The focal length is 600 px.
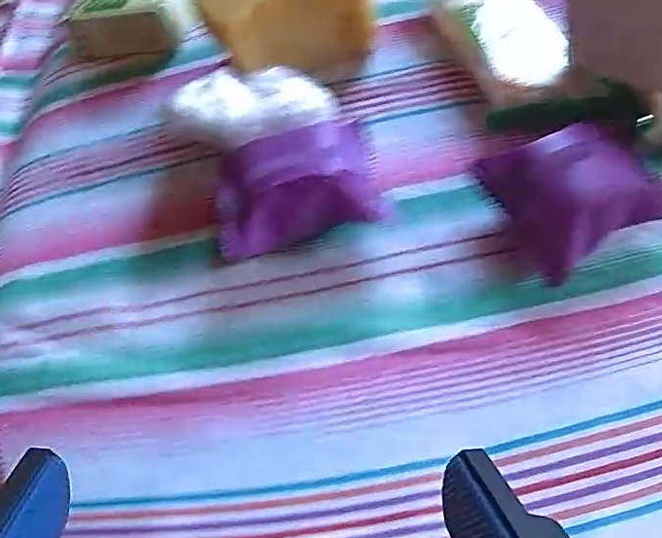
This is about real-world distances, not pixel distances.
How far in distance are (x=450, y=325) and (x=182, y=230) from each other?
0.117 meters

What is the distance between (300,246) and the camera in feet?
0.758

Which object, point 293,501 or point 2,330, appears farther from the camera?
point 2,330

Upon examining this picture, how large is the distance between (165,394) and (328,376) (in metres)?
0.059

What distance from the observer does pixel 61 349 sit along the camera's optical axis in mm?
222

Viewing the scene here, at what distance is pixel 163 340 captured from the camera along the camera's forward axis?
0.217m

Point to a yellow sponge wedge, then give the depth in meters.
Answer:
(288, 12), 0.248 meters

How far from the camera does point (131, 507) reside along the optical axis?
18.3cm

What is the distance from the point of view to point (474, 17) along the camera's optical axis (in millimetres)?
261

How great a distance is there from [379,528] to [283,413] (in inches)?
1.99

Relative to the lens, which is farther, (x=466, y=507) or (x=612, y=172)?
(x=612, y=172)

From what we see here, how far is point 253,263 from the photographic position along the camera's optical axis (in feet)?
0.755

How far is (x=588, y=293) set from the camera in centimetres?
20.0

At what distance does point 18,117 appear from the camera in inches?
13.03

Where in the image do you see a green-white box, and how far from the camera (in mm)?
[127, 12], 298 mm

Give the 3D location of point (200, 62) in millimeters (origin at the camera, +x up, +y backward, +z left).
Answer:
(114, -308, 69)

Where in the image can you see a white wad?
(249, 104)

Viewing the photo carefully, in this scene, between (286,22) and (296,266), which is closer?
(296,266)

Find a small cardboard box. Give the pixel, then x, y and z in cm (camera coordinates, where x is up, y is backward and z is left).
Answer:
[633, 12], at (10.0, -19.7, -12.1)

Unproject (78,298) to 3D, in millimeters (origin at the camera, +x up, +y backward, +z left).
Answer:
(-12, -235, 106)
